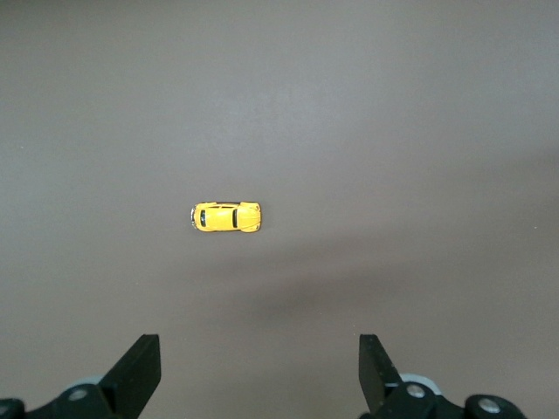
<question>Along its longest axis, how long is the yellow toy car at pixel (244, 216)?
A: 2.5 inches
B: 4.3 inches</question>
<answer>B</answer>
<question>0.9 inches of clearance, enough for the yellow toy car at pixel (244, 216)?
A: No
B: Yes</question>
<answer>A</answer>
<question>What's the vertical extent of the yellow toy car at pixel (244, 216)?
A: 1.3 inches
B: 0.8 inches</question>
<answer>A</answer>
